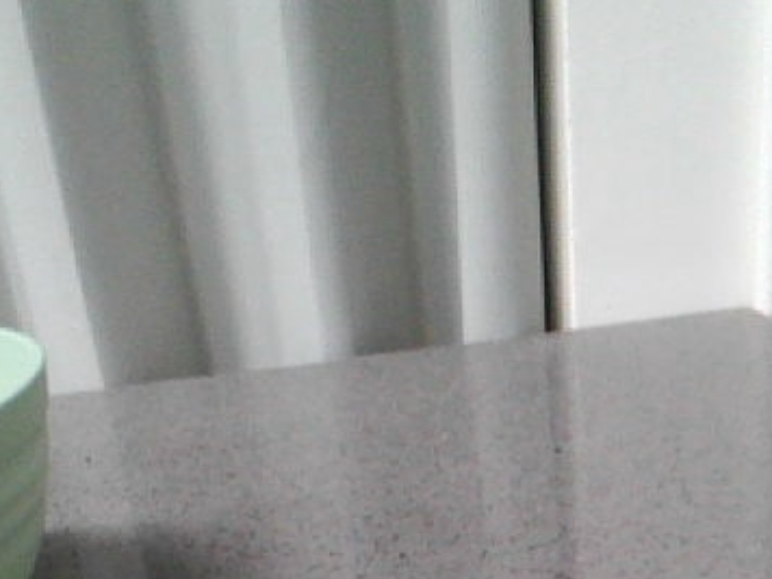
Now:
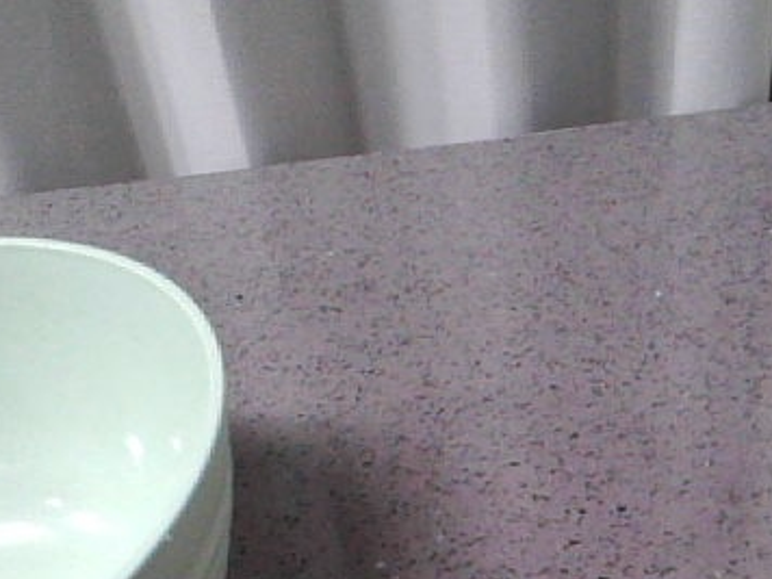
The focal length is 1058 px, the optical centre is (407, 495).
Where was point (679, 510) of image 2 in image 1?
[451, 553]
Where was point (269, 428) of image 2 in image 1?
[103, 533]
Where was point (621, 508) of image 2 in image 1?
[402, 555]
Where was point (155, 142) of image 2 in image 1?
hidden
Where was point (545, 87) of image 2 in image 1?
[361, 324]
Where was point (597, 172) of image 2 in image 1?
[402, 375]
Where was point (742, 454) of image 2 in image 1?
[504, 518]
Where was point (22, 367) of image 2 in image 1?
out of view
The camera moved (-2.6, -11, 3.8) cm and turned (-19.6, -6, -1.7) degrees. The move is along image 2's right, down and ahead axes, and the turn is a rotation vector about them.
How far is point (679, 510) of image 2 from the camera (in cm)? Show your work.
Match in image 1: (451, 553)
Lens distortion: small
Corrected for the turn = (451, 553) rotated by (19.6, 6, 1.7) degrees = (572, 184)
Disparity in y = 184 - 510 = -326 px
Pixels from centre = 184 - 495 = -311 px
Depth = (focal length × move down - pixels from centre × move ahead) / disparity = (1058 × (-11) - (-311) × 3.8) / (-326) = (-11638 - (-1181.8)) / (-326) = -10456.2 / (-326) = 32.1 cm
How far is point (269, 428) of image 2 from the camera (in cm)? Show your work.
Match in image 1: (103, 533)
Lens distortion: small
Corrected for the turn = (103, 533) rotated by (19.6, 6, 1.7) degrees = (214, 156)
Disparity in y = 156 - 428 = -272 px
Pixels from centre = 156 - 495 = -339 px
Depth = (focal length × move down - pixels from centre × move ahead) / disparity = (1058 × (-11) - (-339) × 3.8) / (-272) = (-11638 - (-1288.2)) / (-272) = -10349.8 / (-272) = 38.1 cm
